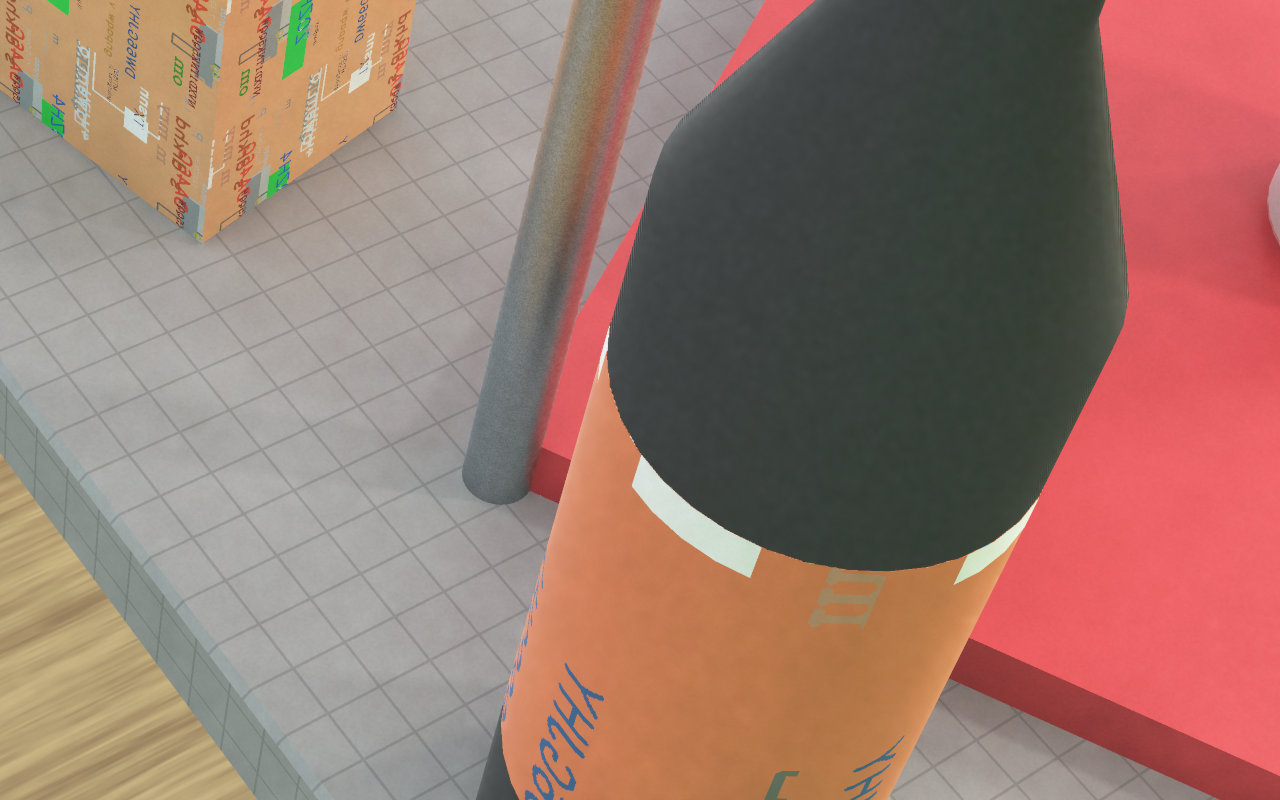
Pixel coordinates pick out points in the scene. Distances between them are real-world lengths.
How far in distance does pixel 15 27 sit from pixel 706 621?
0.282 metres

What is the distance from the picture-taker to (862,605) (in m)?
0.430

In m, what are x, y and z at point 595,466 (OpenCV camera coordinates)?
(-0.007, 0.011, 0.447)

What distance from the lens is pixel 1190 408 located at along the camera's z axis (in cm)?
64.6

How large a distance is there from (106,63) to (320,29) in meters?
0.050

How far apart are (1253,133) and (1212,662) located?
0.177 metres

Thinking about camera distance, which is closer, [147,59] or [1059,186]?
[1059,186]

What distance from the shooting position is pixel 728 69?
2.267ft

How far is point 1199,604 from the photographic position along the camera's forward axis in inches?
23.94

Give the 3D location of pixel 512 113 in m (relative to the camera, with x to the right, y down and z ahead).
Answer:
(-0.032, -0.072, 0.688)

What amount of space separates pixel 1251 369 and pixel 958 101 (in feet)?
1.004

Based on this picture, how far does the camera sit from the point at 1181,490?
24.76 inches

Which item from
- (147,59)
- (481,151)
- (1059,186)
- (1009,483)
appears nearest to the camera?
(1059,186)

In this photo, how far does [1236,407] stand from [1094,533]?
5.9cm

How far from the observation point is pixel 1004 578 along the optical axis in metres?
0.602

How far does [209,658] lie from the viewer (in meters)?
0.571

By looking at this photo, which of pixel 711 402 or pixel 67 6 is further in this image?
pixel 67 6

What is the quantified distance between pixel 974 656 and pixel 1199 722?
0.164 ft

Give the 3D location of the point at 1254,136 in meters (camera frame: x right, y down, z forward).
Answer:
(0.161, -0.069, 0.714)

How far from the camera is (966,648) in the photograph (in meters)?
0.592

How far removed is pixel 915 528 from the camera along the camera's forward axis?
0.415 m

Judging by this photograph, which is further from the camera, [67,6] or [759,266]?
[67,6]

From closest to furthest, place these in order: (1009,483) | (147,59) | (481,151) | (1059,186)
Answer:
1. (1059,186)
2. (1009,483)
3. (147,59)
4. (481,151)
